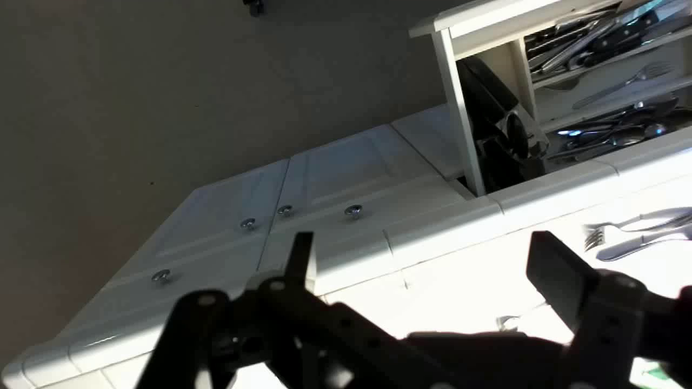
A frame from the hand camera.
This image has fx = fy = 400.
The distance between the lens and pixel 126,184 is 1.484 meters.
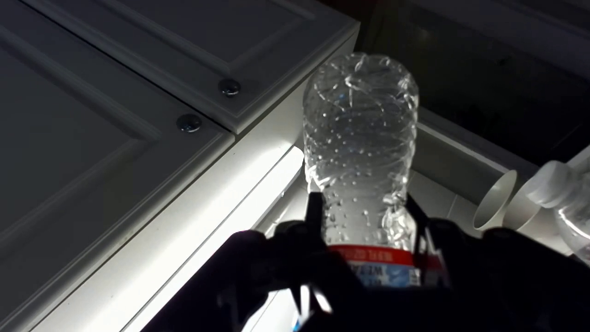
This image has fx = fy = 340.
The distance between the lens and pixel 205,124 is 0.478 meters.
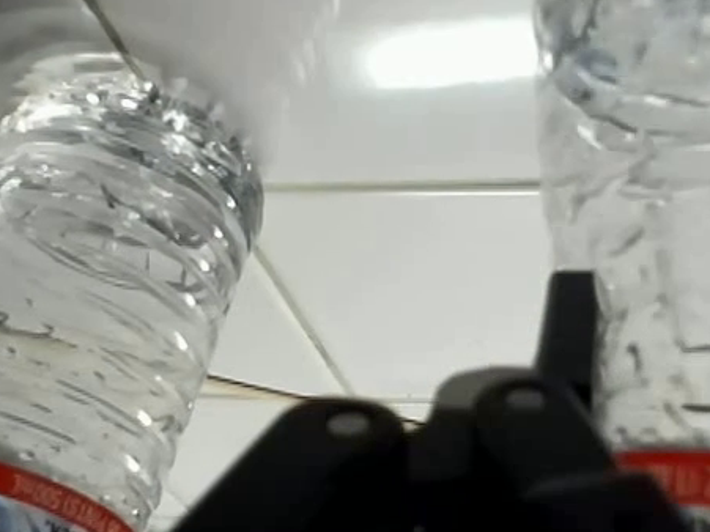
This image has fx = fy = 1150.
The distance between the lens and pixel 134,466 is 0.245 meters.
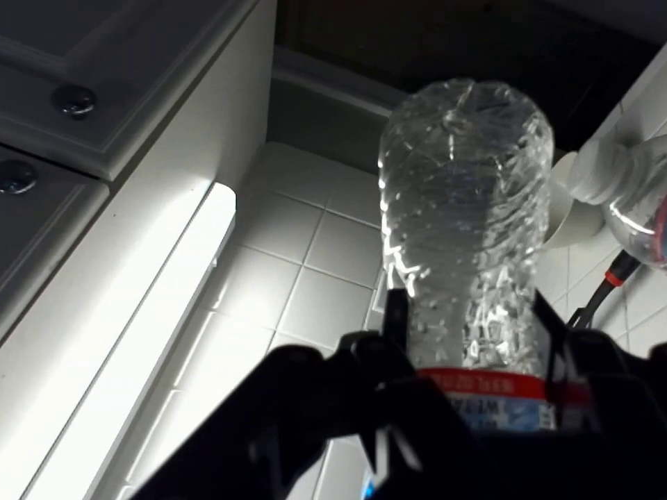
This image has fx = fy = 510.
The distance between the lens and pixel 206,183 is 0.724 meters.
